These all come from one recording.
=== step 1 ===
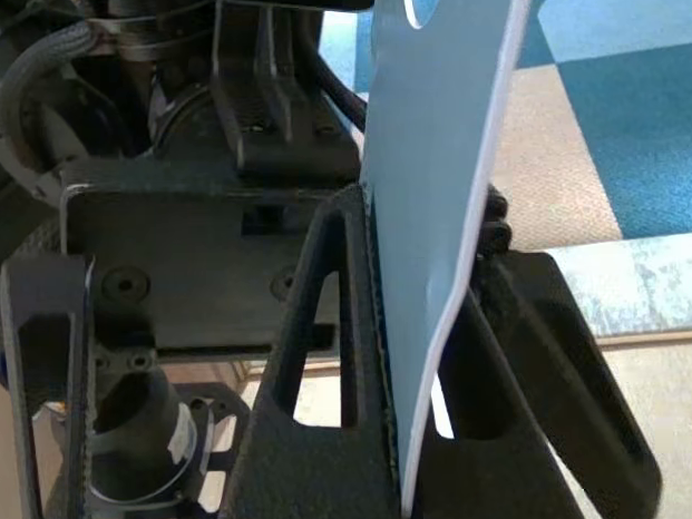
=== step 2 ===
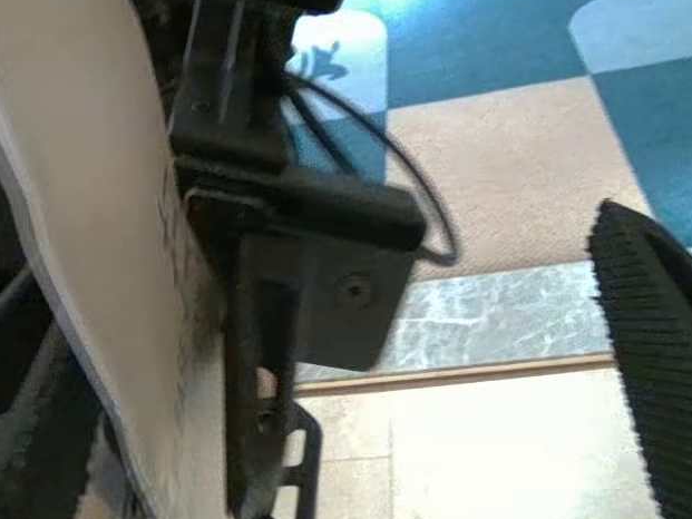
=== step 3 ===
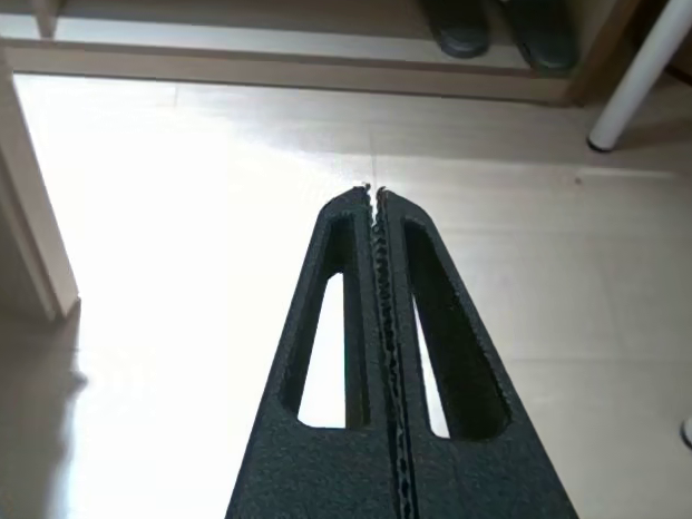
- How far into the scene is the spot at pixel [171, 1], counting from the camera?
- around 3.6 ft
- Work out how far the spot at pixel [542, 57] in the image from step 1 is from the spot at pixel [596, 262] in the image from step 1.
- around 2.6 ft
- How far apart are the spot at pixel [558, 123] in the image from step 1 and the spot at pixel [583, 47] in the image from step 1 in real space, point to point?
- around 1.2 ft
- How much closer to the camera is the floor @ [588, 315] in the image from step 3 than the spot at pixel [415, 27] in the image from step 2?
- 4.4 ft
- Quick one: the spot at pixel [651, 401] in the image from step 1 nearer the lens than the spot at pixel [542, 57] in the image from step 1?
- yes
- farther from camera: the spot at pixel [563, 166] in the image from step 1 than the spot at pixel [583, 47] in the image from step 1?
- no
